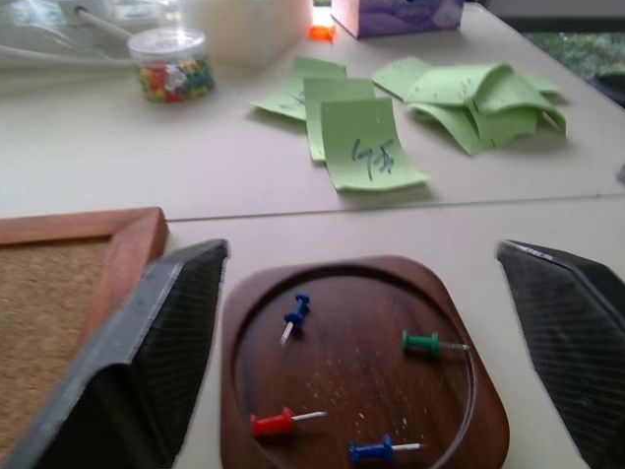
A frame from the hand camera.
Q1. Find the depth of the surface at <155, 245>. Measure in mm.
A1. 184 mm

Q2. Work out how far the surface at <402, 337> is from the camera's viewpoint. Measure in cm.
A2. 15.6 cm

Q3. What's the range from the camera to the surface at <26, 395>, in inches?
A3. 5.1 in

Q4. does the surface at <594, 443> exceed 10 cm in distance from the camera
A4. no

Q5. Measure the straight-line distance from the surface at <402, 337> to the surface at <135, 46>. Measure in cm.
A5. 30.8 cm

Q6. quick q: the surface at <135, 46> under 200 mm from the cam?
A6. no

